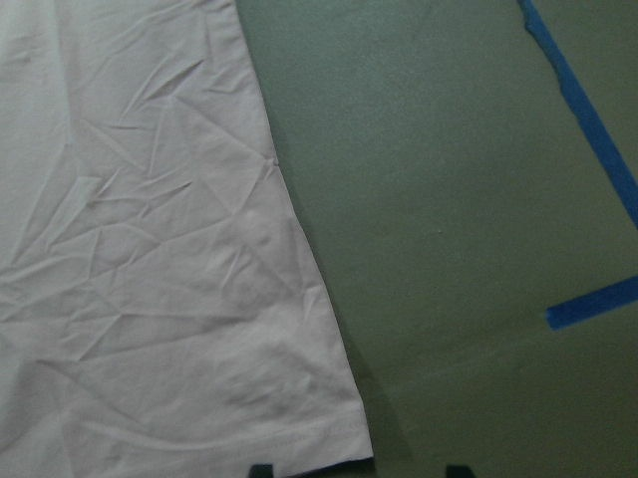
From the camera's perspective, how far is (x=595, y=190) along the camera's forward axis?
0.22 meters

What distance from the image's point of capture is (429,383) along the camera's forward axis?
0.678ft

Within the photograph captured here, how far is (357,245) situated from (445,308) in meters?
0.05

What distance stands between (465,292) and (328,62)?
0.14 m

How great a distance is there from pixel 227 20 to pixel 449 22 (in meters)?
0.13

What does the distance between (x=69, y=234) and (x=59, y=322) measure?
0.05 meters

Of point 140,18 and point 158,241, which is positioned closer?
point 158,241

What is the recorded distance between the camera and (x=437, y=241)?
8.72 inches

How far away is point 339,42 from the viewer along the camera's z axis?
0.841 feet

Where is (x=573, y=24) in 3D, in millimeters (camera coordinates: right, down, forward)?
(131, -111, 237)

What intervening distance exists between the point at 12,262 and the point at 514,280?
0.26 metres

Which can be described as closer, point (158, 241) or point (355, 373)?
point (355, 373)

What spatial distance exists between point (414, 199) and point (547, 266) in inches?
2.68

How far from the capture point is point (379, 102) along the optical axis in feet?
0.80

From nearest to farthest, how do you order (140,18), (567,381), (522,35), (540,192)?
(567,381), (540,192), (522,35), (140,18)

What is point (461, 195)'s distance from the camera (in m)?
0.23

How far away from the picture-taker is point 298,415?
210 mm

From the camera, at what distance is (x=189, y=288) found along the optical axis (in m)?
0.23

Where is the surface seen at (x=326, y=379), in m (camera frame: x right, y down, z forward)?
(0.003, 0.066, 0.212)

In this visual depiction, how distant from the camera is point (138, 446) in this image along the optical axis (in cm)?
21.9

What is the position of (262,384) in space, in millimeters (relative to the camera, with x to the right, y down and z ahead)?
(-27, 69, 217)

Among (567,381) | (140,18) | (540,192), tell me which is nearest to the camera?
(567,381)

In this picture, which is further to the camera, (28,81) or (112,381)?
(28,81)
